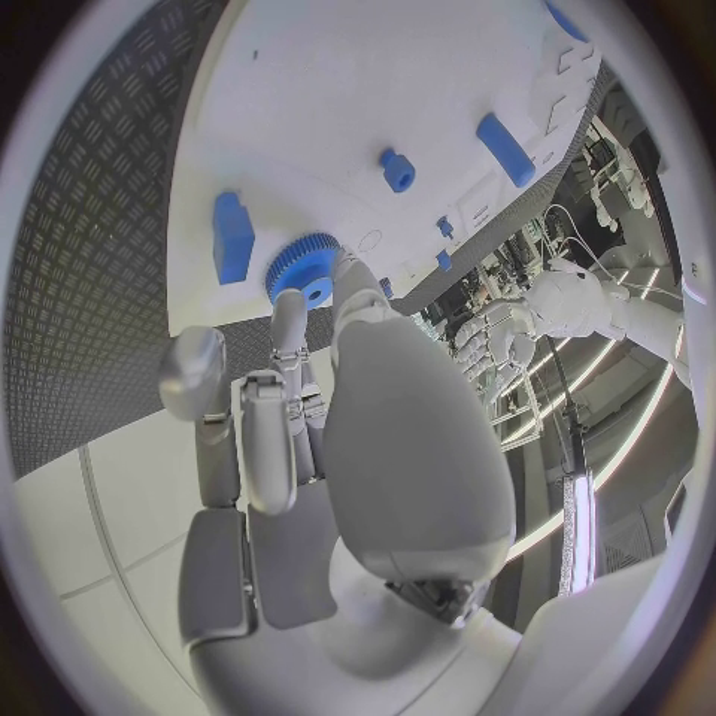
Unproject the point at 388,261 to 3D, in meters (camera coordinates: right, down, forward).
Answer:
(0.042, -0.088, 0.220)

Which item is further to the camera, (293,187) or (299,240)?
(299,240)

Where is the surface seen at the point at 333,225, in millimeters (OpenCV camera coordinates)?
(-12, -70, 123)

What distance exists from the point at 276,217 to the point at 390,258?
0.151 metres

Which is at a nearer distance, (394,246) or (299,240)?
(299,240)

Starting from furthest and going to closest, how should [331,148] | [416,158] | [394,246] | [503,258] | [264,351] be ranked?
1. [503,258]
2. [264,351]
3. [394,246]
4. [416,158]
5. [331,148]

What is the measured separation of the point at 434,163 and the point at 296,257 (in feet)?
0.338

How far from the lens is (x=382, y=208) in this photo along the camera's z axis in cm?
13.0

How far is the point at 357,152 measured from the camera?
0.257 ft

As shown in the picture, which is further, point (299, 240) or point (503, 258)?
point (503, 258)

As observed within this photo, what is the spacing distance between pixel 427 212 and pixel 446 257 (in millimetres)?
142

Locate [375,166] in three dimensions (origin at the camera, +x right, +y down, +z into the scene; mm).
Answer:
(13, -83, 91)

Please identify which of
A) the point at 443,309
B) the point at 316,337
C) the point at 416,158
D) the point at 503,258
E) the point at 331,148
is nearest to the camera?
the point at 331,148

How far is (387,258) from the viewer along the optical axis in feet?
0.695

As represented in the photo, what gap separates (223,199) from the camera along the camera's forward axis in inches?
2.47

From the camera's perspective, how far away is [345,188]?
0.099m

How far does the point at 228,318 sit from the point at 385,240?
0.147 meters

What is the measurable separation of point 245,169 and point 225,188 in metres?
0.010

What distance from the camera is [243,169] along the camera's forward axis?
0.061m

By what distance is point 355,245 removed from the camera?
0.157 m

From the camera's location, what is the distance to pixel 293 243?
0.114m

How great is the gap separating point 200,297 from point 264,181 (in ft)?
0.237

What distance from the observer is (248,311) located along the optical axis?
152mm
